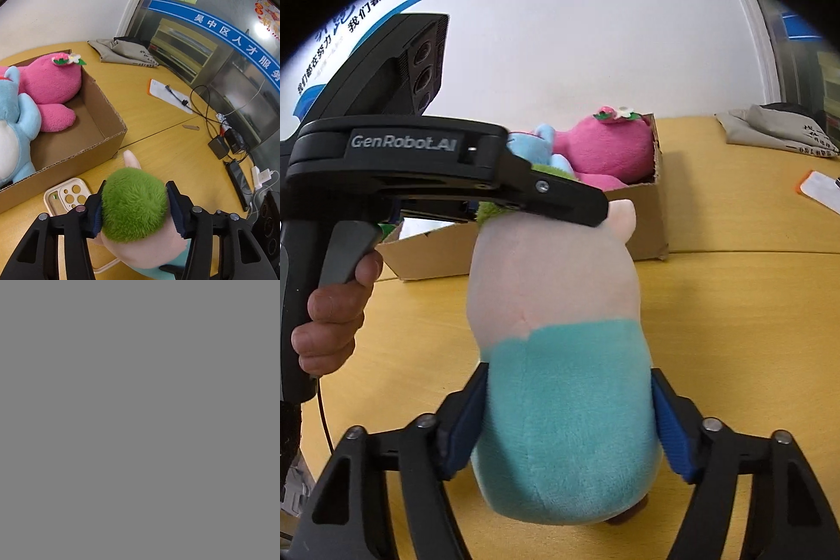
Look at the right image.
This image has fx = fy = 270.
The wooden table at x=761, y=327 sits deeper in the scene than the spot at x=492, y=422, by 0.077 meters.
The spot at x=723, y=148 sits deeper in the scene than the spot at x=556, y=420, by 0.349 meters.
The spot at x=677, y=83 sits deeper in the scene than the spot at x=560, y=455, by 0.581 meters.
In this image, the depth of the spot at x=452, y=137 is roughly 0.080 meters.
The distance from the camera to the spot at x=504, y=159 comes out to 0.092 meters.
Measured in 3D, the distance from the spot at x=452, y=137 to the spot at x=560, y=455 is 0.122 meters.
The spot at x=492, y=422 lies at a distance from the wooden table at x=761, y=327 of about 0.212 meters.
